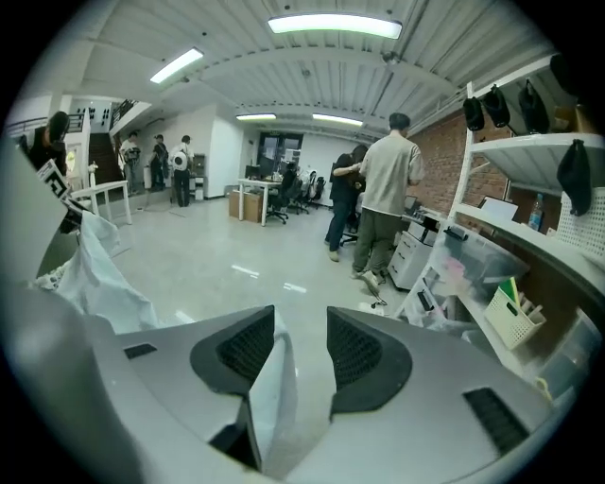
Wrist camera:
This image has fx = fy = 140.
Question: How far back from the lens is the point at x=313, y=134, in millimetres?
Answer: 3986mm

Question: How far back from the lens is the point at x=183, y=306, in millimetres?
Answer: 782mm

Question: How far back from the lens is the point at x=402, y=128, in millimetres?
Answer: 911mm

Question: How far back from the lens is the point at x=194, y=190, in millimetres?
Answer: 3068mm

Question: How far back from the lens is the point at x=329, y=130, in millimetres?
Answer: 3816mm

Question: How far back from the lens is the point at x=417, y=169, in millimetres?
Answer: 913mm

